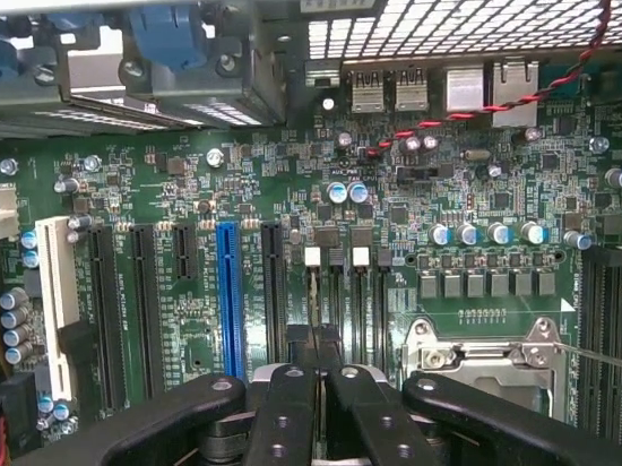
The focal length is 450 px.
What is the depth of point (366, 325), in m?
0.208
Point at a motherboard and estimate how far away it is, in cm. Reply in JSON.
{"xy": [196, 242], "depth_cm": 21.1}
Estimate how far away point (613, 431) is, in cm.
20.6
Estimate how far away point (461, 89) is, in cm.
17.0
